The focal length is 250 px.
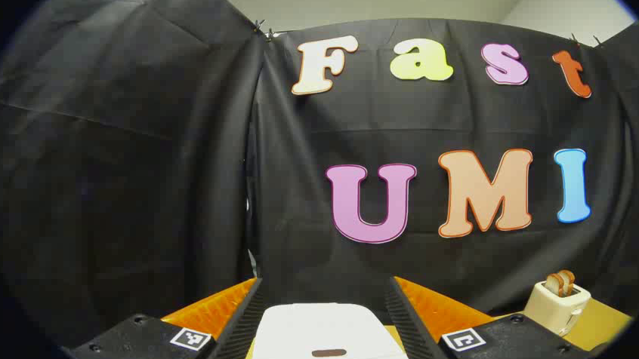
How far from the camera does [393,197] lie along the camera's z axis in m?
0.751

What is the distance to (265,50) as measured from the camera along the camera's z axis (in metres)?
0.977

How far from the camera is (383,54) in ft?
2.612

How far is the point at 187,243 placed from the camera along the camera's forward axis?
61.3 centimetres

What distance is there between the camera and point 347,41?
85.8 cm

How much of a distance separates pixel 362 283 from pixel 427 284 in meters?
0.226

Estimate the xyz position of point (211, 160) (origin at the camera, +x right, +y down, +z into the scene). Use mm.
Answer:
(-350, -68, 722)

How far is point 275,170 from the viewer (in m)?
0.861

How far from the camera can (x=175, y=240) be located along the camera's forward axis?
0.568 m

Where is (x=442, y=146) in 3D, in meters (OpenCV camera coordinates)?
(0.395, -0.118, 0.697)

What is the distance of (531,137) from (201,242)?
3.769 feet

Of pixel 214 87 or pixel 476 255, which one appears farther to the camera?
pixel 214 87

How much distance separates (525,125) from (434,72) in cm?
39.4

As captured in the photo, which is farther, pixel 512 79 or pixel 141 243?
pixel 512 79

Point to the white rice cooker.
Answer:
(329,357)

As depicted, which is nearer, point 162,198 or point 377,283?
point 162,198

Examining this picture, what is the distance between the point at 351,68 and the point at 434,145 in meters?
0.464

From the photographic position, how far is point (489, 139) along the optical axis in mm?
636
